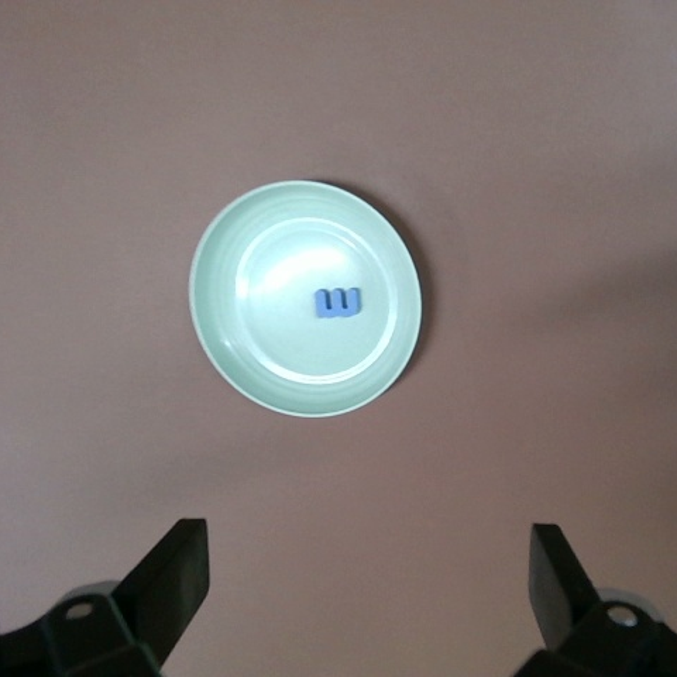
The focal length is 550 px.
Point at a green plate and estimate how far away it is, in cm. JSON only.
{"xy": [308, 299], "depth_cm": 47.8}
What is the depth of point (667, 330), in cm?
44.5
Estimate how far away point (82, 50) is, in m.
0.457
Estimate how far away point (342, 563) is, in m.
0.543
